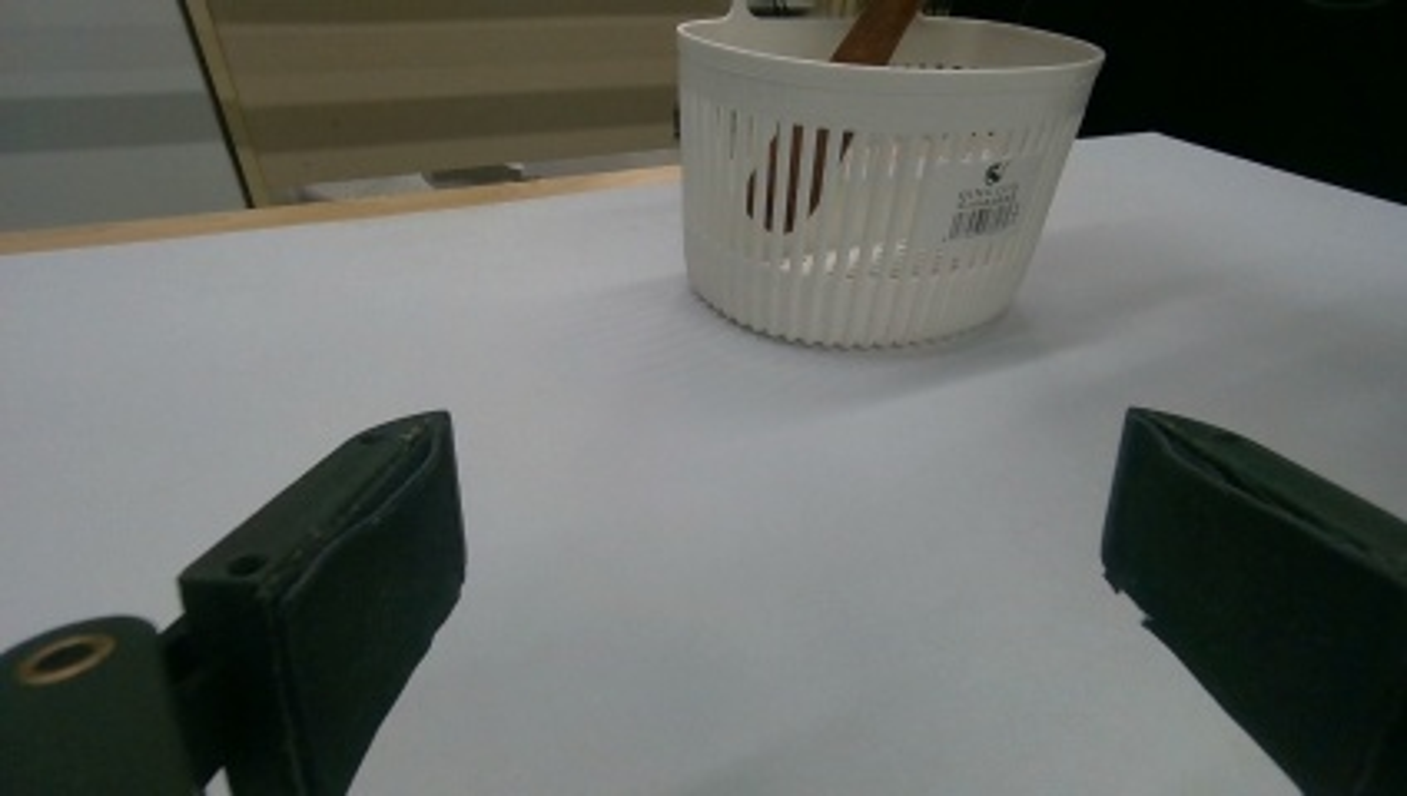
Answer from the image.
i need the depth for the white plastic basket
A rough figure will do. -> Approximately 24 centimeters.
